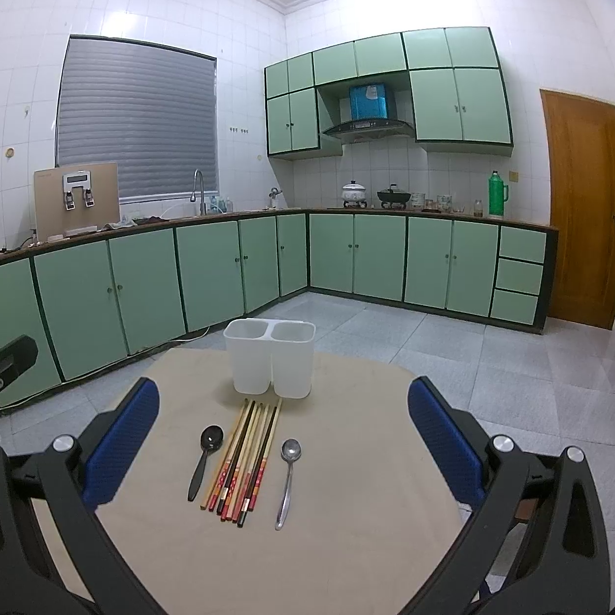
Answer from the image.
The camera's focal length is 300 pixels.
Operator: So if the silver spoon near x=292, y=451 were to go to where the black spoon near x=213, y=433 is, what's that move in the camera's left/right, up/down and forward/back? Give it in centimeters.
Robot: 11.9 cm to the left, 1.3 cm up, 2.5 cm forward
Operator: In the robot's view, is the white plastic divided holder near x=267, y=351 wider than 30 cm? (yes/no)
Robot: No
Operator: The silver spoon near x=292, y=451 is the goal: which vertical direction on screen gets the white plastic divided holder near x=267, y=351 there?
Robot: Down
